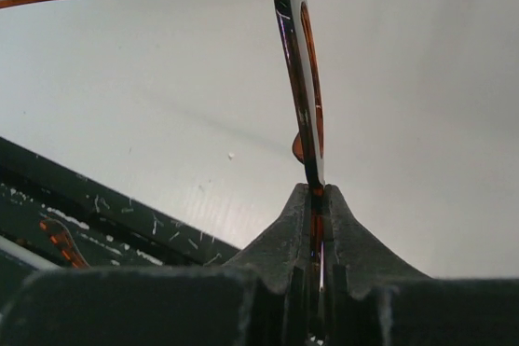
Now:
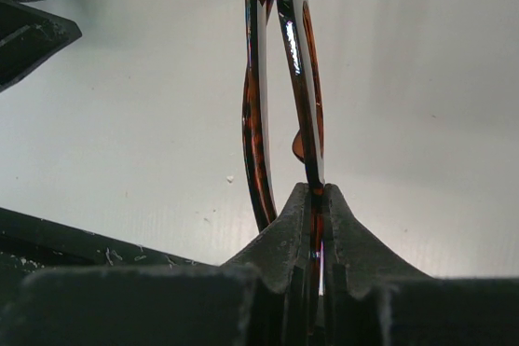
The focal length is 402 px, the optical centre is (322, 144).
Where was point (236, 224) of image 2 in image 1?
[228, 196]
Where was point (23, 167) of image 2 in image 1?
[32, 103]
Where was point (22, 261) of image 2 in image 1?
[11, 191]
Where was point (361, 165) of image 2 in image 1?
[348, 168]
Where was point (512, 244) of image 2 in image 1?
[458, 258]
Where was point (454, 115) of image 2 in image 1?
[434, 143]
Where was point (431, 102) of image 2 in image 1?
[419, 128]
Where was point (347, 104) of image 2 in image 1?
[348, 114]
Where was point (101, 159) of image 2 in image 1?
[112, 112]
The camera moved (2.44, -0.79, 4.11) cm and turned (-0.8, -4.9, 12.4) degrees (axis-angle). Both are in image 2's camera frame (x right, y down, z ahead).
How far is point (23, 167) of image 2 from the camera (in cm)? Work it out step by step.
In image 1: (32, 103)
Lens distortion: small
Without the rotation = (32, 103) rotated by (0.8, 4.9, -12.4) degrees = (79, 156)
Disparity in x = 79 - 23 = 56 px
Pixels from centre = 79 - 322 = -243 px
Depth = (focal length * move right - pixels from centre * move ahead) / disparity = (402 * 2.44 - (-243) * 4.11) / 56 = (980.88 - (-998.73)) / 56 = 1979.61 / 56 = 35.4 cm
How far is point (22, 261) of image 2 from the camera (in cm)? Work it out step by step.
In image 1: (11, 191)
Lens distortion: small
Without the rotation = (11, 191) rotated by (0.8, 4.9, -12.4) degrees = (78, 241)
Disparity in x = 78 - 22 = 56 px
Pixels from centre = 78 - 322 = -244 px
Depth = (focal length * move right - pixels from centre * move ahead) / disparity = (402 * 2.44 - (-244) * 4.11) / 56 = (980.88 - (-1002.84)) / 56 = 1983.72 / 56 = 35.4 cm
